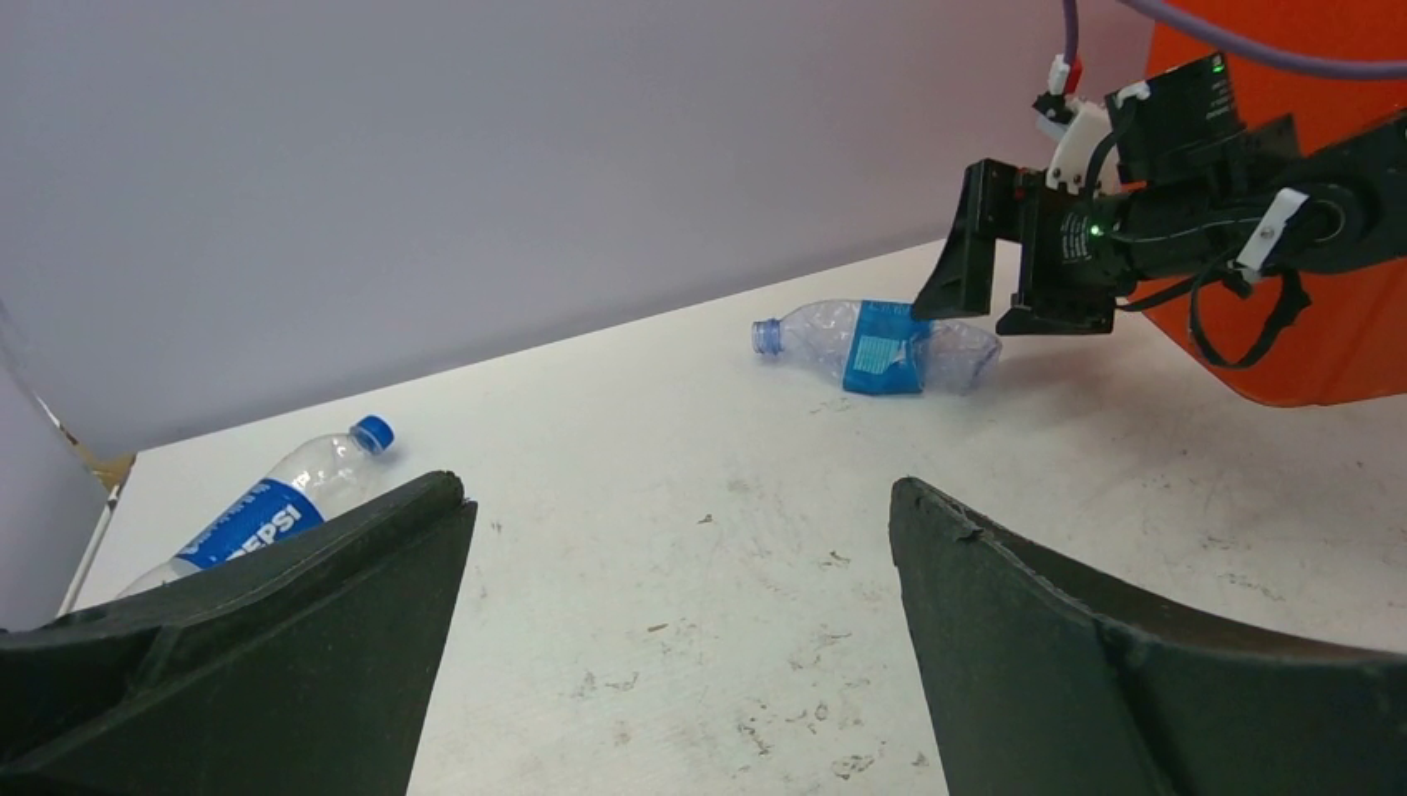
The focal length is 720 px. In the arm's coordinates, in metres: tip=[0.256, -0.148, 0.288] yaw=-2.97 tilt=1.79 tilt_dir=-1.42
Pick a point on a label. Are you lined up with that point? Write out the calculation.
Label: at (271, 514)
Where the gripper would land if it went straight down: below the picture
Error right in the picture ≈ -0.312 m
Error up in the picture ≈ 0.228 m
Picture right, in the arm's axes = (cos(yaw), sin(yaw)) = (cos(-2.97), sin(-2.97)) = (-0.985, -0.171)
Picture up, in the arm's axes = (-sin(yaw), cos(yaw)) = (0.171, -0.985)
Move = error right * picture right + error up * picture up = -0.312 * (-0.985, -0.171) + 0.228 * (0.171, -0.985) = (0.346, -0.171) m
Goal = tip + move = (0.256, -0.148) + (0.346, -0.171) = (0.602, -0.319) m
Distance to move = sqrt(0.346^2 + (-0.171)^2) = 0.386 m
Lined up (within 0.02 m)? 0.386 >= 0.02, so no
